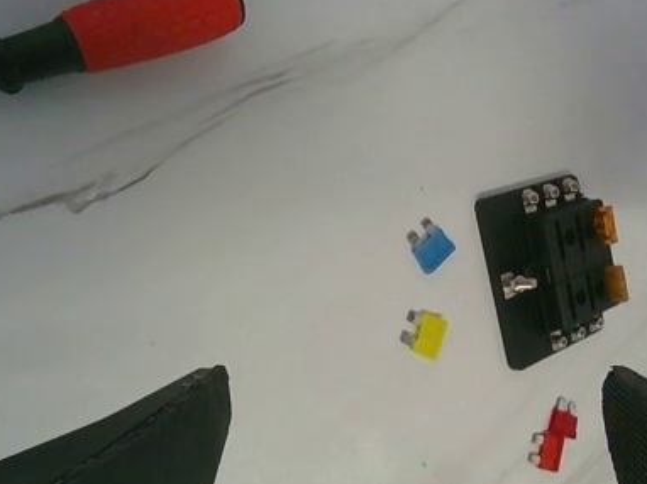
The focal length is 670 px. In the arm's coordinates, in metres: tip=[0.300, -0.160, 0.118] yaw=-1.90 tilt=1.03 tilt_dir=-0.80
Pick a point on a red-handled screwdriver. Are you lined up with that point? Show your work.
Red-handled screwdriver: at (149, 21)
Going straight down, the gripper lands at: (212, 345)
Offset right in the picture ~ -0.027 m
Offset up in the picture ~ 0.104 m
Picture right, in the arm's axes = (cos(yaw), sin(yaw)) = (cos(-1.90), sin(-1.90)) = (-0.323, -0.946)
Picture up, in the arm's axes = (-sin(yaw), cos(yaw)) = (0.946, -0.323)
Move = offset right * picture right + offset up * picture up = -0.027 * (-0.323, -0.946) + 0.104 * (0.946, -0.323) = (0.107, -0.008) m
Target = tip + move = (0.300, -0.160) + (0.107, -0.008) = (0.407, -0.168) m
Distance to move = sqrt(0.107**2 + (-0.008)**2) = 0.107 m
Lined up (within 0.02 m)? 0.107 >= 0.02, so no
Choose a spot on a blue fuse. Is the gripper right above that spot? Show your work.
Blue fuse: at (432, 246)
Going straight down, the gripper lands at: (212, 345)
Offset right in the picture ~ 0.099 m
Offset up in the picture ~ 0.039 m
Picture right, in the arm's axes = (cos(yaw), sin(yaw)) = (cos(-1.90), sin(-1.90)) = (-0.323, -0.946)
Picture up, in the arm's axes = (-sin(yaw), cos(yaw)) = (0.946, -0.323)
Move = offset right * picture right + offset up * picture up = 0.099 * (-0.323, -0.946) + 0.039 * (0.946, -0.323) = (0.005, -0.106) m
Target = tip + move = (0.300, -0.160) + (0.005, -0.106) = (0.305, -0.266) m
Distance to move = sqrt(0.005**2 + (-0.106)**2) = 0.106 m
Lined up (within 0.02 m)? 0.106 >= 0.02, so no
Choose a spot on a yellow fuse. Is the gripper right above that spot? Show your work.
Yellow fuse: at (424, 339)
Going straight down, the gripper lands at: (212, 345)
Offset right in the picture ~ 0.093 m
Offset up in the picture ~ -0.002 m
Picture right, in the arm's axes = (cos(yaw), sin(yaw)) = (cos(-1.90), sin(-1.90)) = (-0.323, -0.946)
Picture up, in the arm's axes = (-sin(yaw), cos(yaw)) = (0.946, -0.323)
Move = offset right * picture right + offset up * picture up = 0.093 * (-0.323, -0.946) + (-0.002) * (0.946, -0.323) = (-0.032, -0.087) m
Target = tip + move = (0.300, -0.160) + (-0.032, -0.087) = (0.268, -0.247) m
Distance to move = sqrt((-0.032)**2 + (-0.087)**2) = 0.093 m
Lined up (within 0.02 m)? 0.093 >= 0.02, so no
